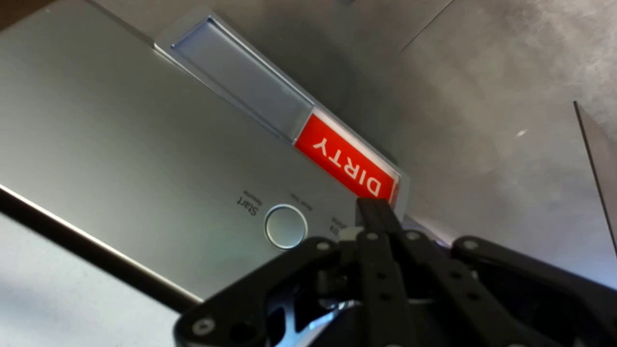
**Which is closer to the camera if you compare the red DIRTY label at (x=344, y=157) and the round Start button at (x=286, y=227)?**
the round Start button

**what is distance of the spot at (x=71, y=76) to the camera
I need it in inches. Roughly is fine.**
about 6 inches

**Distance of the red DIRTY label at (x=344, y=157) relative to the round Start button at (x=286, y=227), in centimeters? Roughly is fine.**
about 7 centimeters

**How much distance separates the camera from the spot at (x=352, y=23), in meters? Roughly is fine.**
about 0.79 meters

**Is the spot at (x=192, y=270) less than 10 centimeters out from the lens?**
no

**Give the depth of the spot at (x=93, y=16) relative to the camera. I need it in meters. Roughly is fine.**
about 0.17 meters

